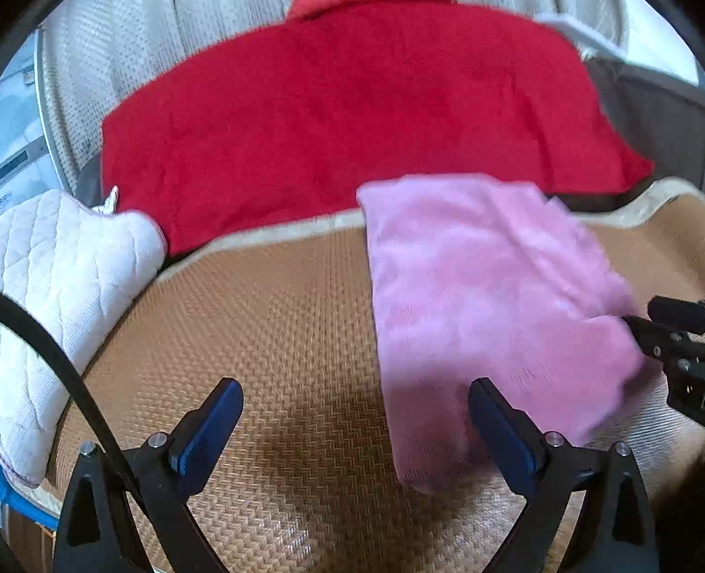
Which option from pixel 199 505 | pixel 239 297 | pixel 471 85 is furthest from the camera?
pixel 471 85

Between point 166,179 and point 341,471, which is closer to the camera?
point 341,471

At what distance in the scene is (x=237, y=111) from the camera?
0.486 meters

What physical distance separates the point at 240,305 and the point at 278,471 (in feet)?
0.682

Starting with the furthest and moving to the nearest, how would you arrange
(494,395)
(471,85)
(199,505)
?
(471,85) → (199,505) → (494,395)

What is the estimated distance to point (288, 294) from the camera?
323 mm

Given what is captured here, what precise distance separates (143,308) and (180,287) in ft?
0.270

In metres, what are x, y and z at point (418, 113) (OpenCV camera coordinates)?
(0.123, -0.326, 0.450)

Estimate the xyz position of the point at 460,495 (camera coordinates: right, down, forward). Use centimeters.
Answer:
(6.9, 13.3, 13.5)

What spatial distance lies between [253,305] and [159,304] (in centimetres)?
19.2

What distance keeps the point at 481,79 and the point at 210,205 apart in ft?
2.014

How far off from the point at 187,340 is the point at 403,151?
0.452 m

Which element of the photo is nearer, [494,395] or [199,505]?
[494,395]

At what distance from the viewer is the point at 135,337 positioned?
12.40 inches

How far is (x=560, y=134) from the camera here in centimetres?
40.5

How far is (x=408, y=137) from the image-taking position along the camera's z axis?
0.457 metres

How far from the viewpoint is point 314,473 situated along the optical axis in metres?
0.165

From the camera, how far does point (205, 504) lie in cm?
14.8

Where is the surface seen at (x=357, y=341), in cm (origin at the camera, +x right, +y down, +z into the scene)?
(0.5, 5.0, 25.3)

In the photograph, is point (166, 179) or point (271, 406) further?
point (166, 179)

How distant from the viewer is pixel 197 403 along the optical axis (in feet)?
0.729

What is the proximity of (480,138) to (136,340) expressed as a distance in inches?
25.87

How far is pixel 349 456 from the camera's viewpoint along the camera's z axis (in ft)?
0.564
